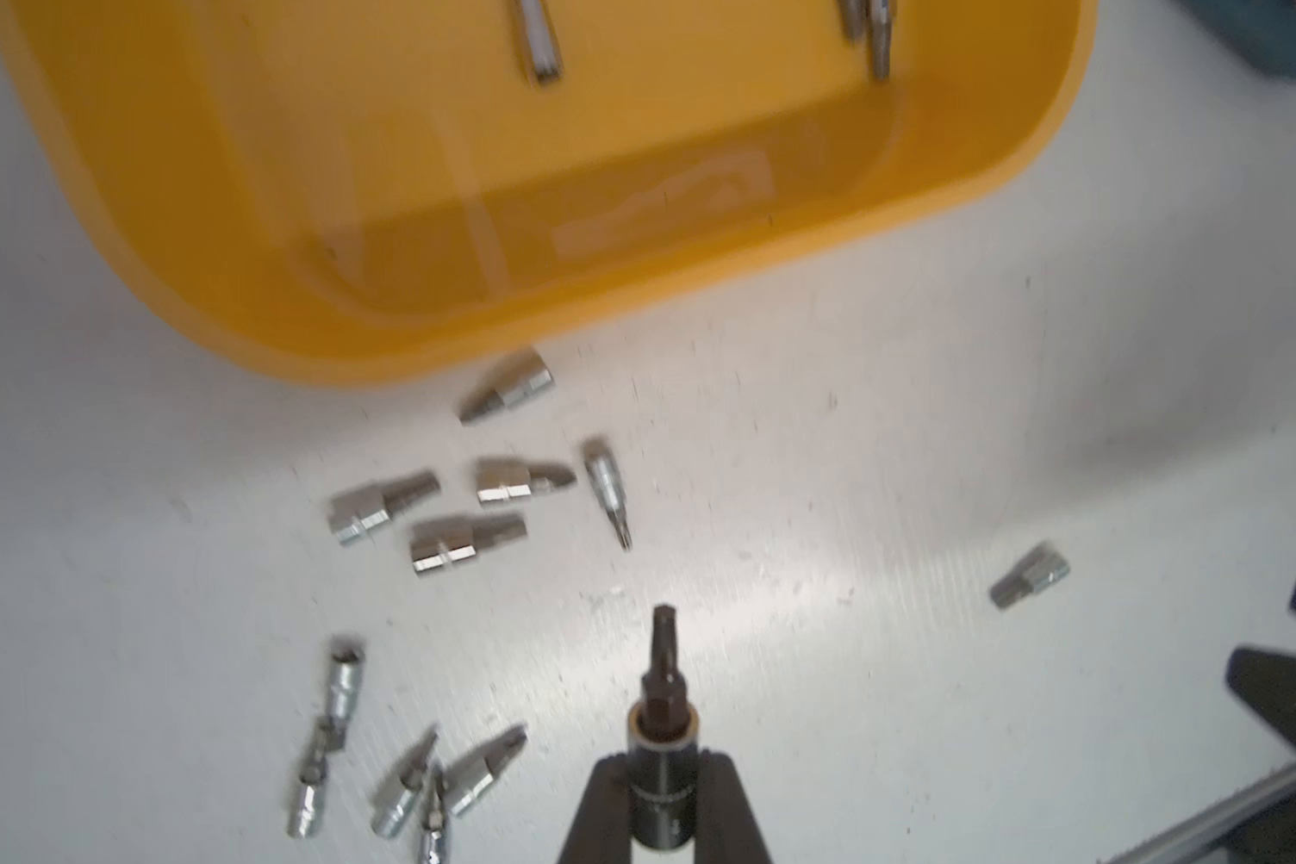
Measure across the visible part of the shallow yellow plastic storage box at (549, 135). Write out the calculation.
Physical size ≈ 23.5 cm
Edge pixels: (40, 135), (1049, 135)
Size in the image = 1049 − 40 = 1009 px
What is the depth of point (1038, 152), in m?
0.156
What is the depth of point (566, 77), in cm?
18.9
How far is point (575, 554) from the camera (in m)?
0.211
